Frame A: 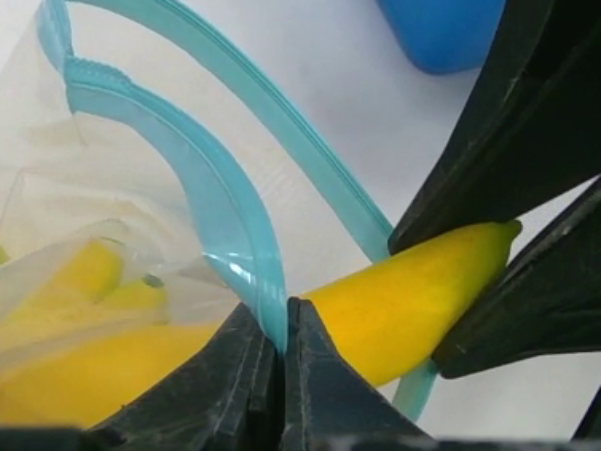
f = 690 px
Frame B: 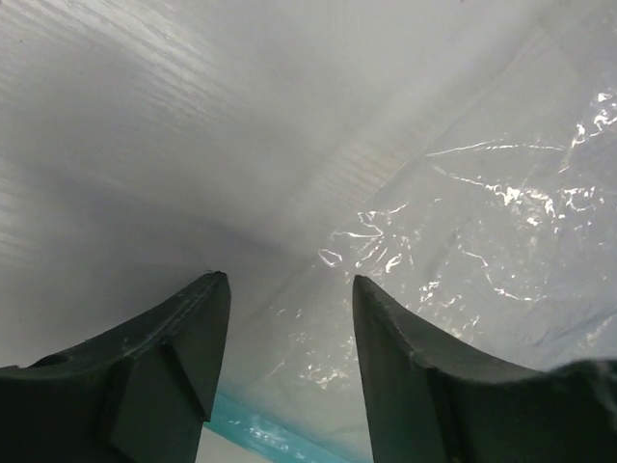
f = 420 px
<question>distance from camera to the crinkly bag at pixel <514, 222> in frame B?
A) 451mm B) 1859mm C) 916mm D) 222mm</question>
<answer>D</answer>
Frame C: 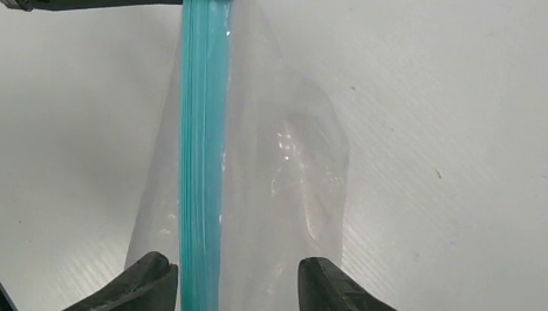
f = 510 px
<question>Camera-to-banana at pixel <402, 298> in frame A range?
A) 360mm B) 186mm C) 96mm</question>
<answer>B</answer>
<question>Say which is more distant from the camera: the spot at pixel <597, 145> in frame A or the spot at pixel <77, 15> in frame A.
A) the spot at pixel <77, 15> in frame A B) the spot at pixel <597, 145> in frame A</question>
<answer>A</answer>
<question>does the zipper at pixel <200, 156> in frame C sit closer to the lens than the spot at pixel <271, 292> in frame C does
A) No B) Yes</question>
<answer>B</answer>
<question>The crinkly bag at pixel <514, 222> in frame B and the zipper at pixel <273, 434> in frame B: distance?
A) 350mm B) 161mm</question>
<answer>B</answer>
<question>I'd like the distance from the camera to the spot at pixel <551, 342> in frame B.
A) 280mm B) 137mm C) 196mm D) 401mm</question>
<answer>A</answer>
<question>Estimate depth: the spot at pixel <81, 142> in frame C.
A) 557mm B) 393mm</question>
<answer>B</answer>
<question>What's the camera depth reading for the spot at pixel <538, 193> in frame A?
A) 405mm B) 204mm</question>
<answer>B</answer>
